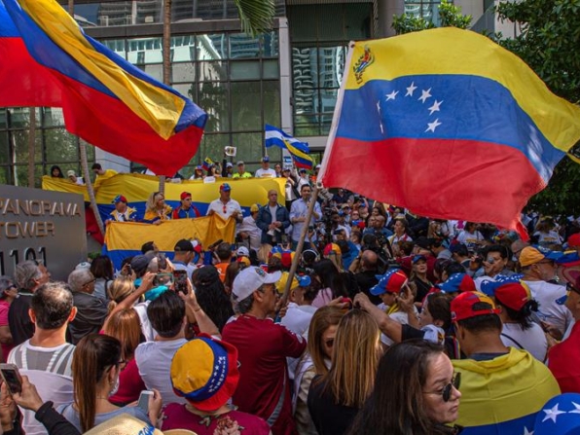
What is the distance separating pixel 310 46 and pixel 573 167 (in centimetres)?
2715

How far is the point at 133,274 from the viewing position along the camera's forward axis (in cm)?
690

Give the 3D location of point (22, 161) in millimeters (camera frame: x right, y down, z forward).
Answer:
(-10416, -2204, 24189)

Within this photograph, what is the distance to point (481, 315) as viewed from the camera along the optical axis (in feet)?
10.5

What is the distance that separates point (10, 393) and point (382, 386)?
1.90m

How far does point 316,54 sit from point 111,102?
27752mm

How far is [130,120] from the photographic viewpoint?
6617 millimetres

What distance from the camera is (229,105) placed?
2398cm

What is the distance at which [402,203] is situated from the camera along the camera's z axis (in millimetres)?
4803

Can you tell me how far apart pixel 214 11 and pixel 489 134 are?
20620 millimetres

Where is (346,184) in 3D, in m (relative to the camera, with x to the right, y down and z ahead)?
(0.47, -0.27, 5.01)

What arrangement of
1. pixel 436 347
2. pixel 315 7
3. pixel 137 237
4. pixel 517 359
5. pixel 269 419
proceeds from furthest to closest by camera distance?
pixel 315 7
pixel 137 237
pixel 269 419
pixel 517 359
pixel 436 347

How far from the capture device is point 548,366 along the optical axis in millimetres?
3468

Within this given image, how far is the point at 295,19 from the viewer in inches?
1295

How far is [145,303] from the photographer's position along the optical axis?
532 centimetres

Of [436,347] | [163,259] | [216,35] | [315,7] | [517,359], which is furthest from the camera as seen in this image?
[315,7]

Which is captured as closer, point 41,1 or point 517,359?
point 517,359

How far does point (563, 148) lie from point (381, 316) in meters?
2.05

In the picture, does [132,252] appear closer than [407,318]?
No

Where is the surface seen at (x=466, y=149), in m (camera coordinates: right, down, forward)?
(1.34, -0.52, 4.59)

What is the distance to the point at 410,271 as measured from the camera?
7510 millimetres

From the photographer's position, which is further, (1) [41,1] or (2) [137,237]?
(2) [137,237]

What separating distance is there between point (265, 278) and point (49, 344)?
58.6 inches
